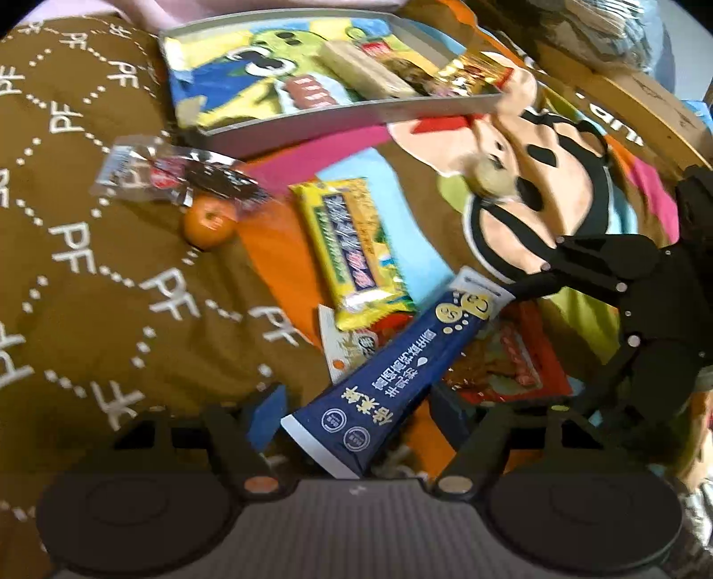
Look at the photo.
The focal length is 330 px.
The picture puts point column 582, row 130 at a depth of 330 mm.
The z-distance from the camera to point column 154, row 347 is 152 mm.
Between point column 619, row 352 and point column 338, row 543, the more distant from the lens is point column 619, row 352.
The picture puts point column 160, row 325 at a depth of 158 mm.
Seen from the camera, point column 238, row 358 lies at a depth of 162 mm.
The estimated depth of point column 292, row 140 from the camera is 235 mm.
